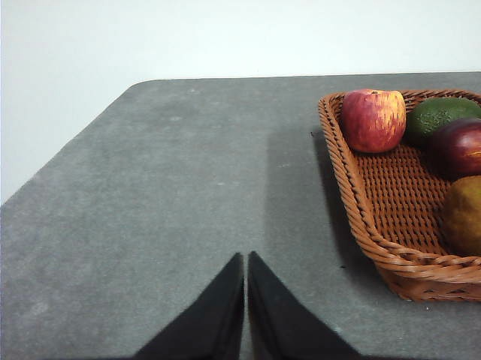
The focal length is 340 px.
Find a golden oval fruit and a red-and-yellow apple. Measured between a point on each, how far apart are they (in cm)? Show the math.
Golden oval fruit: at (463, 216), depth ~ 24.6 cm
Red-and-yellow apple: at (373, 121), depth ~ 35.8 cm
Difference in the image plane ~ 9.1 cm
Depth difference = 35.8 - 24.6 = 11.2 cm
Straight-line distance = sqrt(difference in the image plane**2 + depth difference**2) = sqrt(9.1**2 + 11.2**2) = 14.4 cm
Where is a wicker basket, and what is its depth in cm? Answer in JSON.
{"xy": [353, 194], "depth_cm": 25.6}
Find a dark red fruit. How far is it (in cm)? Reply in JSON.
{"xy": [458, 146], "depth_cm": 31.7}
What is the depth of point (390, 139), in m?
0.366
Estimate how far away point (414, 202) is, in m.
0.318
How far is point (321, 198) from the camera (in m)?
0.346
